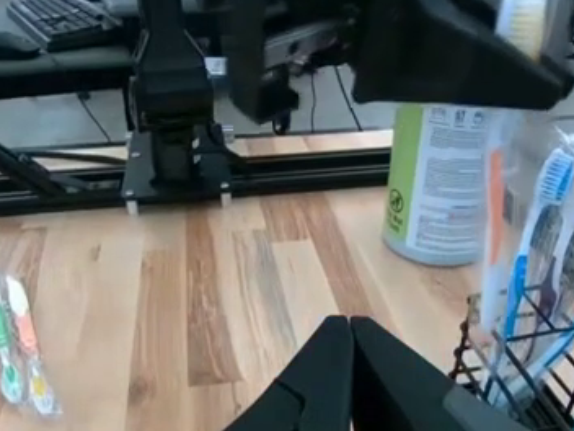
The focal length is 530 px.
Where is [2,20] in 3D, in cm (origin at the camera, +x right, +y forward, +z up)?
(-58.9, 112.5, 40.2)

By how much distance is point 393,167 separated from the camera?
20.07 inches

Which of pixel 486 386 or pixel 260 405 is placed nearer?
pixel 260 405

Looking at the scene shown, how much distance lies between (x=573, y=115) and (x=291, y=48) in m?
3.61

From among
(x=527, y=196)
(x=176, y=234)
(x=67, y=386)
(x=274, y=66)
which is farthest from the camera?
(x=176, y=234)

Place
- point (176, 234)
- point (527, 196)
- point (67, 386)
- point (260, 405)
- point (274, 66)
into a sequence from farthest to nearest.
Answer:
point (176, 234) → point (67, 386) → point (527, 196) → point (274, 66) → point (260, 405)

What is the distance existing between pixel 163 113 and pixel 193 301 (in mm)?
218

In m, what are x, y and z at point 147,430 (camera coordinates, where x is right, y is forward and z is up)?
(-0.095, 0.353, -0.146)

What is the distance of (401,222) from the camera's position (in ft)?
1.69

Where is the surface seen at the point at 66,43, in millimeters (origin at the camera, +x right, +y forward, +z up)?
(-397, 974, 308)

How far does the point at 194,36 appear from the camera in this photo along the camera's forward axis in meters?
0.58

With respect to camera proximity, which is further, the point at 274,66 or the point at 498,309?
the point at 498,309

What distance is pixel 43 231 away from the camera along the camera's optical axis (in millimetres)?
571

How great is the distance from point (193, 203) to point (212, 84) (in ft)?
0.46

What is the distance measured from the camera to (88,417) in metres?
0.36

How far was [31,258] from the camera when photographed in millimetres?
529

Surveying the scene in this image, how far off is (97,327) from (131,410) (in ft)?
0.33

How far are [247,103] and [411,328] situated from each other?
11.81 inches

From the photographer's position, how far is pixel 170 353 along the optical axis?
0.42 m

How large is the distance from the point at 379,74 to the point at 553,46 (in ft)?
0.22

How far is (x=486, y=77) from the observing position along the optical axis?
20.9 centimetres

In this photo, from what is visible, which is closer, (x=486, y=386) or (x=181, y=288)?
(x=486, y=386)

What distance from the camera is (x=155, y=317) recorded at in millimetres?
452
